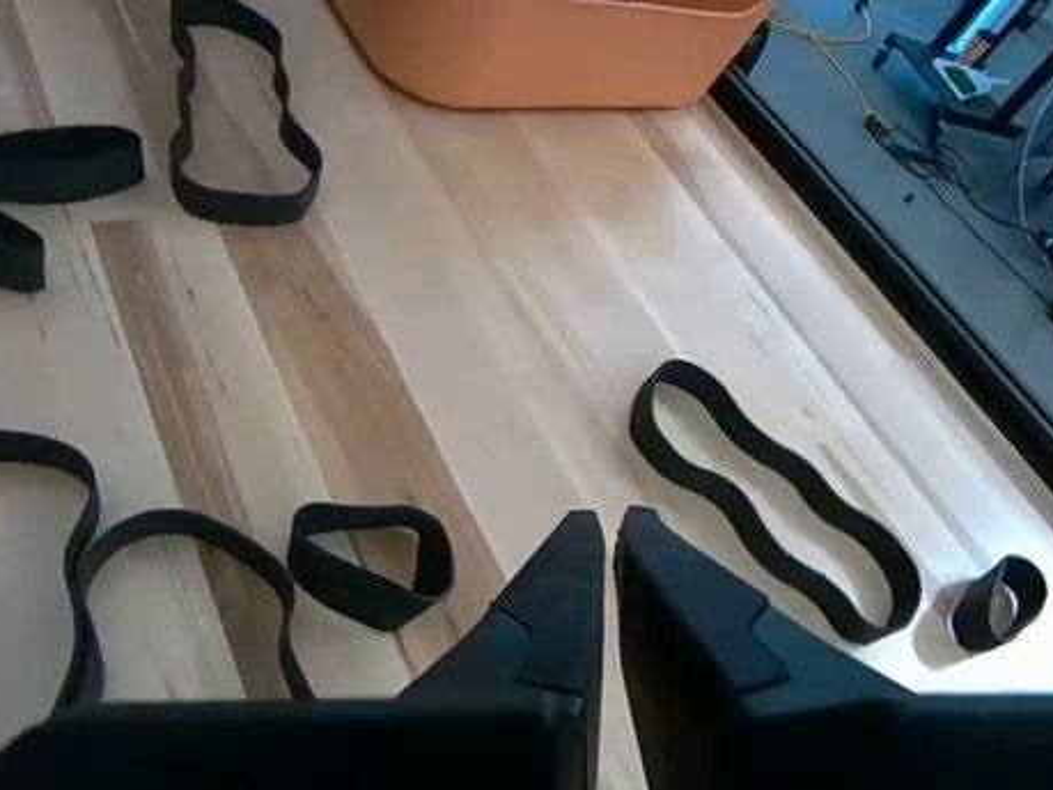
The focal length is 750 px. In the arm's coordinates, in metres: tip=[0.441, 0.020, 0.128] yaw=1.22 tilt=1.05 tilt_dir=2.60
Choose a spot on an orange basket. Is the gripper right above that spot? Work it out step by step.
Orange basket: at (473, 53)
Where the gripper would land: (425, 758)
Error right in the image ≈ -0.019 m (measured in the arm's xy plane; from this camera angle, the point appears right of the landing spot)
Error up in the image ≈ 0.311 m
Image right, in the arm's axes = (cos(yaw), sin(yaw)) = (cos(1.22), sin(1.22)) = (0.344, 0.939)
Image up, in the arm's axes = (-sin(yaw), cos(yaw)) = (-0.939, 0.344)
Move = error right · image right + error up · image up = -0.019 · (0.344, 0.939) + 0.311 · (-0.939, 0.344) = (-0.299, 0.089) m
Goal = tip + move = (0.441, 0.020) + (-0.299, 0.089) = (0.142, 0.109) m
Distance to move = √((-0.299)² + 0.089²) = 0.312 m
Lined up (within 0.02 m)? 0.312 ≥ 0.02, so no
